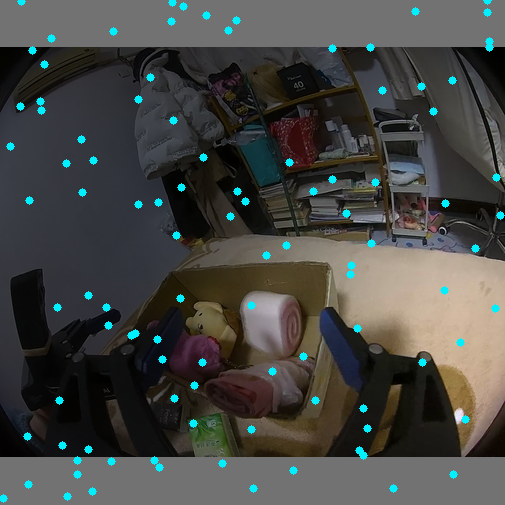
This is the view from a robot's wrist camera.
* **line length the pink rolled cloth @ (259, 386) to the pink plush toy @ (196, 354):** 0.112 m.
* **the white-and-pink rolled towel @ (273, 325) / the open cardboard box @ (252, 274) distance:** 0.066 m.
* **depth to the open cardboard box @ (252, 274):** 0.234 m.
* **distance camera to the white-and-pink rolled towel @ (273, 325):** 0.204 m.
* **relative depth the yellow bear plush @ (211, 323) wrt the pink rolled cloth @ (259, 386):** 0.160 m.
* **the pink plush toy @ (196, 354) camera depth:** 0.191 m.
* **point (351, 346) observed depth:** 0.070 m.
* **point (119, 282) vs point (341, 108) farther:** Point (119, 282).
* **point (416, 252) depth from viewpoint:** 0.252 m.
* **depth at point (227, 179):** 1.120 m.
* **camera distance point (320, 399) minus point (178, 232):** -1.043 m.
